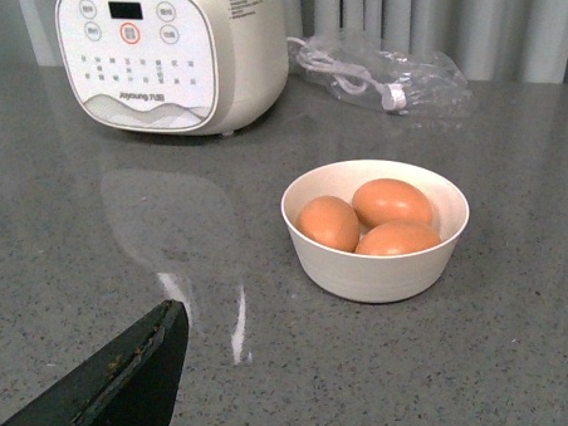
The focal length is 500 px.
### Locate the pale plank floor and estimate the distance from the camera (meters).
not in the image

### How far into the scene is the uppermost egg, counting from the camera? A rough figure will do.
roughly 0.34 m

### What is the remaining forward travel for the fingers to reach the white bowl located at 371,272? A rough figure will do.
roughly 0.15 m

